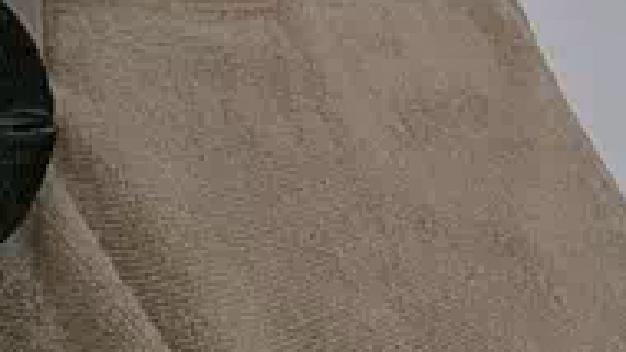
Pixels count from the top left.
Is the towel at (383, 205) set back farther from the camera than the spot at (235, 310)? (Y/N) Y
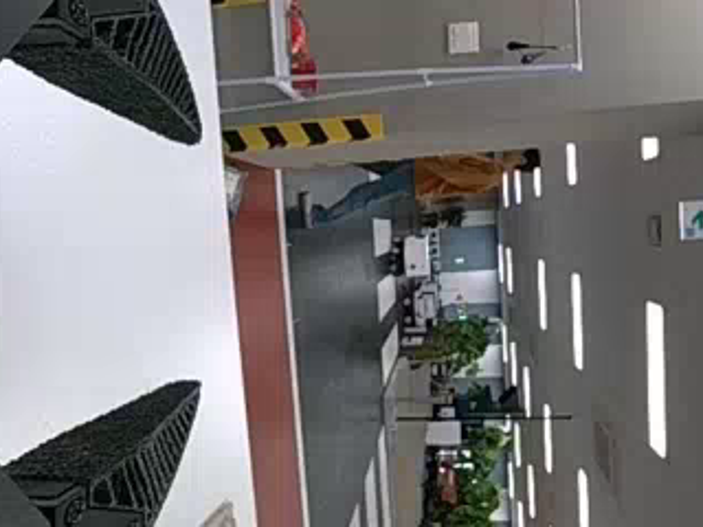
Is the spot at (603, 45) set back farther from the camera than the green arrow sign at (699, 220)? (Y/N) N
